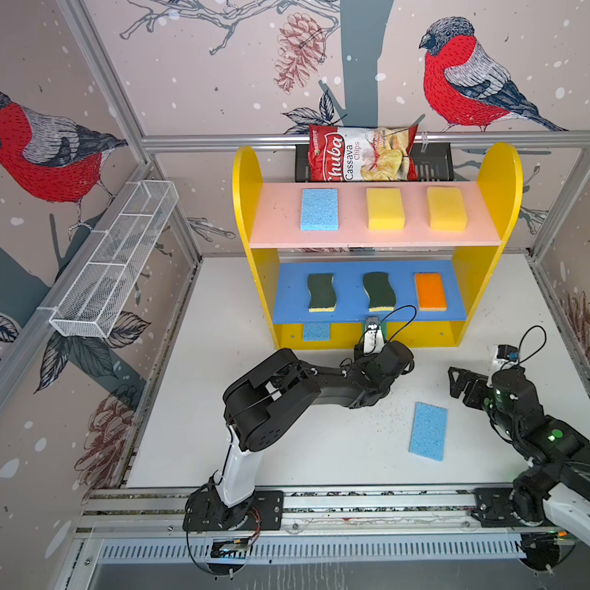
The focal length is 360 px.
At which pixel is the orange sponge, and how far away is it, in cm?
(430, 288), 93.3 cm
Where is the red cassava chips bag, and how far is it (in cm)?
(337, 154), 88.9 cm
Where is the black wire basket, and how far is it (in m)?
(432, 158), 0.956 m
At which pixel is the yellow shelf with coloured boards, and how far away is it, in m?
(323, 259), 1.261 m
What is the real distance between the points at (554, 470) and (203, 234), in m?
1.146
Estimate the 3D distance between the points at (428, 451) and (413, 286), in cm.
39.6
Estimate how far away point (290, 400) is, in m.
0.503
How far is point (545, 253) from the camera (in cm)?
124.0
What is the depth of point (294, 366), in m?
0.552
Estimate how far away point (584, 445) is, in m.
0.564
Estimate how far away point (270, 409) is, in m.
0.500
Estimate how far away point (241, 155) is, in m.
0.647
